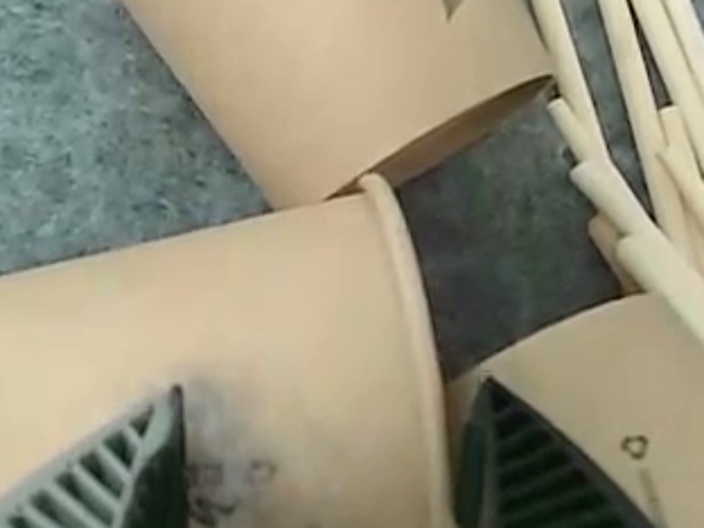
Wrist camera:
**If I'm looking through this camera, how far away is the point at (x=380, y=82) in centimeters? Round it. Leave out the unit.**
14

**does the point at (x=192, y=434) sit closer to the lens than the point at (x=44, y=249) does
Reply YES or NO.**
YES

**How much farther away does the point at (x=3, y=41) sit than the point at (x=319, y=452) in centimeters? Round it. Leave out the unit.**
7

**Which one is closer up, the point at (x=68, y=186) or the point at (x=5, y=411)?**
point at (x=5, y=411)

